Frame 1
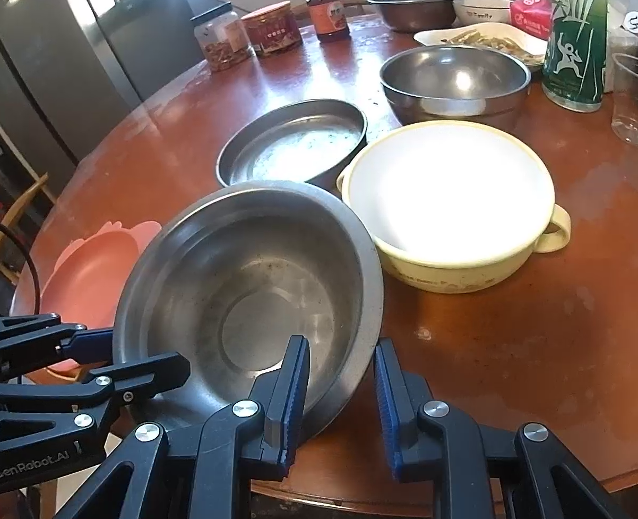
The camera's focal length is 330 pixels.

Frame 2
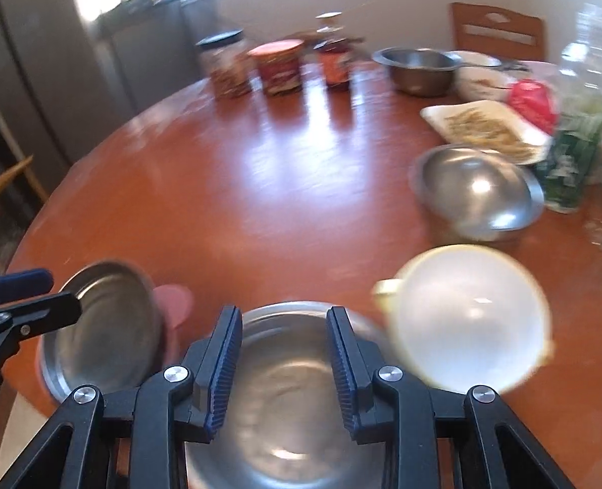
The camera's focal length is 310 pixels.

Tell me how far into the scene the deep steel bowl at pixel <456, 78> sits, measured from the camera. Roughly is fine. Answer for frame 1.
23 centimetres
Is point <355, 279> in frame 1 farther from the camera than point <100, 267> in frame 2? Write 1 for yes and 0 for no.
0
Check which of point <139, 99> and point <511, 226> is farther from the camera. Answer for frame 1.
point <139, 99>
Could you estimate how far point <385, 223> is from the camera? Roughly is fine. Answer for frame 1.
17 centimetres
